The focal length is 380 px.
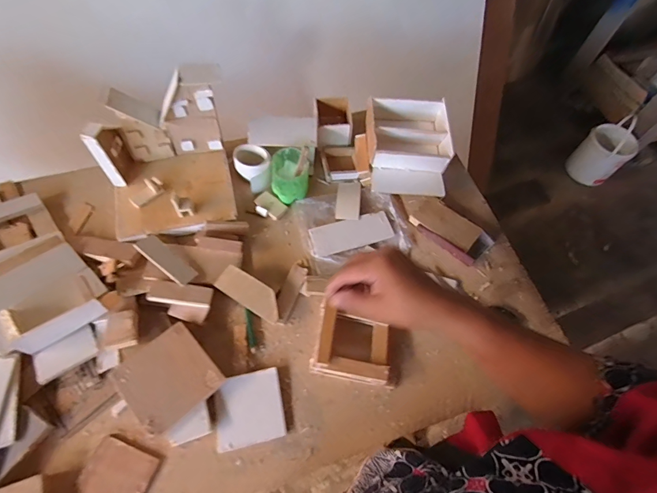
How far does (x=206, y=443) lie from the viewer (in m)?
0.450

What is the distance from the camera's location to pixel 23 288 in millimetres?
473

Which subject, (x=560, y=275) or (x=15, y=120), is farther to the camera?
(x=560, y=275)

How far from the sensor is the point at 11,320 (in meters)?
0.445

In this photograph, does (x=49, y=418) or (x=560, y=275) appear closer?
(x=49, y=418)

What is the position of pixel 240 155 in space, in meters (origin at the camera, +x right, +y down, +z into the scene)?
(-0.150, -0.153, 0.633)

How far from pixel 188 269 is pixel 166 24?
0.731 m

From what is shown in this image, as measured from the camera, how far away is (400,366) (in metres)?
0.517

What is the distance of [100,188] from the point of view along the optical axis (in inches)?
24.39

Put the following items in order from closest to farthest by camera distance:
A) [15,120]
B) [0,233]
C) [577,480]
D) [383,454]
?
[577,480] < [383,454] < [0,233] < [15,120]

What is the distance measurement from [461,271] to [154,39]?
0.915 metres

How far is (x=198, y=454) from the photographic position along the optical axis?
0.444 metres

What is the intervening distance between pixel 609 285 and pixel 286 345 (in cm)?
165.7

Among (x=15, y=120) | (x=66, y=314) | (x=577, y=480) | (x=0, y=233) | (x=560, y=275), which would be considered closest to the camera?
(x=577, y=480)

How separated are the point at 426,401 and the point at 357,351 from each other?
0.109 meters

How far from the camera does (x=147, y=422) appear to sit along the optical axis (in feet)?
1.414

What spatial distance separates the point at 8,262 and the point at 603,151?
2.637 m

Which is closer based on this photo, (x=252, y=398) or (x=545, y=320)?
(x=252, y=398)

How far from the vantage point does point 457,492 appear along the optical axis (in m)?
0.257

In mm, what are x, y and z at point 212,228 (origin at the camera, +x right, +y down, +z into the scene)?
(-176, -27, 563)

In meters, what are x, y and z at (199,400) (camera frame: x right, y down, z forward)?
(-0.156, 0.186, 0.450)

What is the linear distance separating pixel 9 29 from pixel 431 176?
3.302 ft

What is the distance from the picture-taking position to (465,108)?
1.618m
